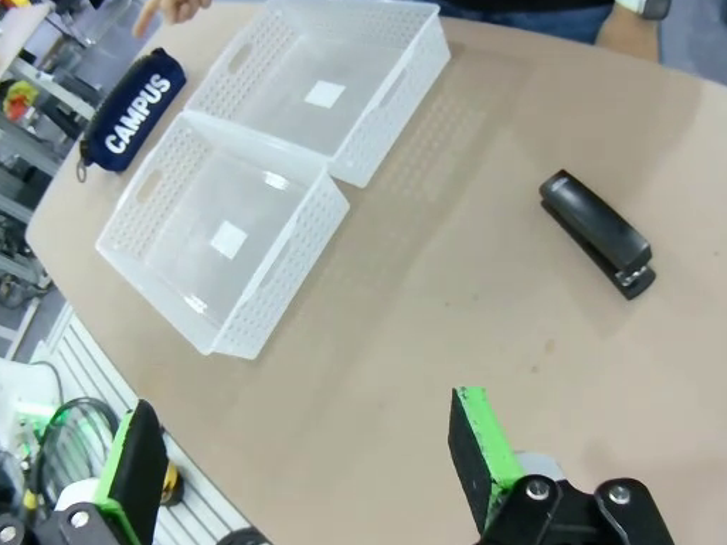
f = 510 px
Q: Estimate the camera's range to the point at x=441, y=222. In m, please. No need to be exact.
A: Approximately 0.48 m.
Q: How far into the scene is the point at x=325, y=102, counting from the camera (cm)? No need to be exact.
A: Close to 61 cm.
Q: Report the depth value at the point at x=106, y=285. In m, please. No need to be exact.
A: 0.69 m, roughly.
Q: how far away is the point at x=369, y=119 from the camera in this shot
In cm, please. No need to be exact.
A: It's roughly 49 cm from the lens.
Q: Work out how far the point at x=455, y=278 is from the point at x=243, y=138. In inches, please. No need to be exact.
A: Estimated: 11 in.
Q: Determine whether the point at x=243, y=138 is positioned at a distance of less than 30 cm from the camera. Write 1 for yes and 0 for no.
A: 0
